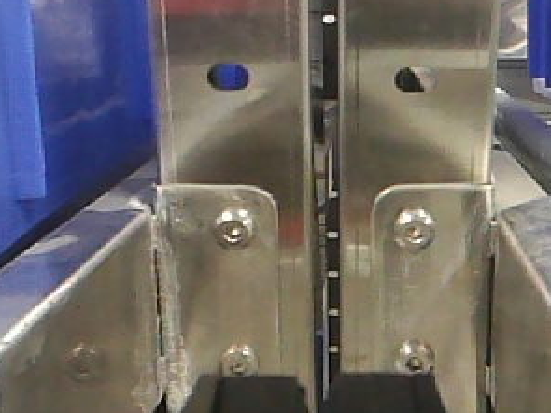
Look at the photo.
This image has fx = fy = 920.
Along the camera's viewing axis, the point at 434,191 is 10.9 inches out.
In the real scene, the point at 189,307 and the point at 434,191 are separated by 3.4 inches, point to point.
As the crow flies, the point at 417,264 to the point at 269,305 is 1.9 inches.
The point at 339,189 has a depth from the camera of 11.2 inches.
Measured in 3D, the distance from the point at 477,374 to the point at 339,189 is 2.9 inches.
